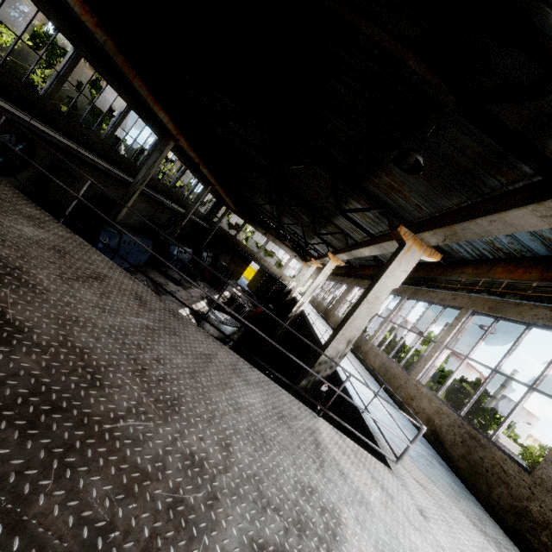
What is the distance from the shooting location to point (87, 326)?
200 cm

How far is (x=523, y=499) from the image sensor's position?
4.25m

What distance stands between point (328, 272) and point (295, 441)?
47.7 feet

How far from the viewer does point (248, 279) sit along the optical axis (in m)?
53.3

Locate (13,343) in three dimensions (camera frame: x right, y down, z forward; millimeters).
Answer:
(-1400, 361, 1472)

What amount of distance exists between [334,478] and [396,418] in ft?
16.1

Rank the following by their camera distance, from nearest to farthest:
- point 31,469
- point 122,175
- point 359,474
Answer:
point 31,469 < point 359,474 < point 122,175

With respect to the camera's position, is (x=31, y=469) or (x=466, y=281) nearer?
(x=31, y=469)

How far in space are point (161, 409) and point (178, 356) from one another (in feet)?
2.37

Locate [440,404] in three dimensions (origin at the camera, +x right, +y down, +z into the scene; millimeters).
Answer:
(4044, 3152, 6793)

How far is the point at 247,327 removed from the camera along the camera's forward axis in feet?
71.1

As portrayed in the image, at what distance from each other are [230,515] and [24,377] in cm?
124

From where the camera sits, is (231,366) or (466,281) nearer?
(231,366)

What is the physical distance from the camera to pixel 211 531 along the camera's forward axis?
129 cm

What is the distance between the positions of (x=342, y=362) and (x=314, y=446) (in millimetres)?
6280

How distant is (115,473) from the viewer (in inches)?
48.6

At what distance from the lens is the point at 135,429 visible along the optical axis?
59.1 inches

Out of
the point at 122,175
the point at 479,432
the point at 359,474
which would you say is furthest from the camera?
the point at 122,175

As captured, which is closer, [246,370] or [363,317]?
[246,370]

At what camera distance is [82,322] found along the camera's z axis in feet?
6.59

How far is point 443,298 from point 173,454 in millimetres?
10252

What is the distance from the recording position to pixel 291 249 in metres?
38.5

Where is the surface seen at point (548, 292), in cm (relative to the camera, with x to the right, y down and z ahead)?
(601, 37, 607)
